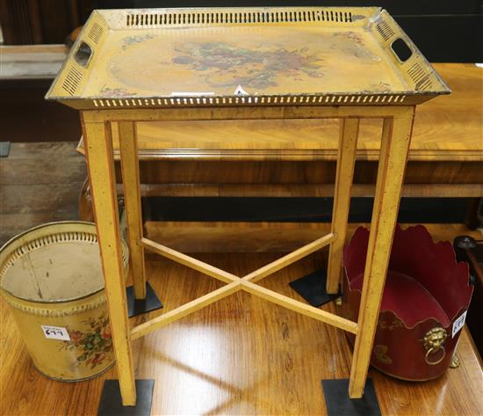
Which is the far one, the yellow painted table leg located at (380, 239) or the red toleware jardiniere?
The red toleware jardiniere is the farther one.
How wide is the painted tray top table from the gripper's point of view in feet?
About 2 ft, judging by the image.
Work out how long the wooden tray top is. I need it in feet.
2 ft.
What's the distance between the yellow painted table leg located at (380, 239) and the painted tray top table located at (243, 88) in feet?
I get 1 ft.
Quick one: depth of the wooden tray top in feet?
Close to 4 ft.
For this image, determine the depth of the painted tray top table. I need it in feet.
Maybe 4 ft.
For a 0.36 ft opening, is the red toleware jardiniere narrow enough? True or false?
False.
